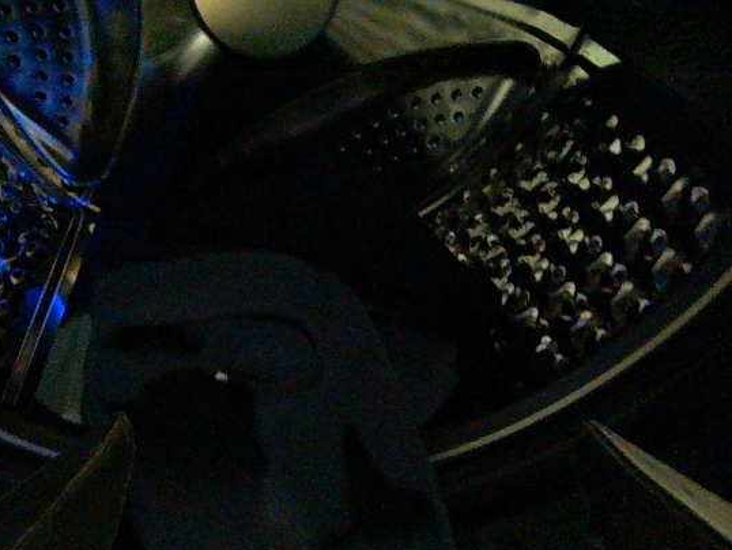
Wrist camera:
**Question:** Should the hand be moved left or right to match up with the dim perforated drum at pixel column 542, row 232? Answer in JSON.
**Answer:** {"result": "right"}

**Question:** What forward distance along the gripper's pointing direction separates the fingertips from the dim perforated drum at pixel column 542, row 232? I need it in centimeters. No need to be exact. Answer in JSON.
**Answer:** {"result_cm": 34}

